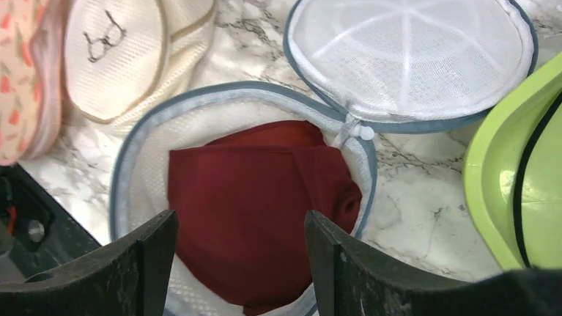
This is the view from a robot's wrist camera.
Is the gripper to the left of the black strappy garment near <517, 193> in the image? True or false?
=> true
How far does the camera sit from the black strappy garment near <517, 193>? (in centimeters)
=> 22.7cm
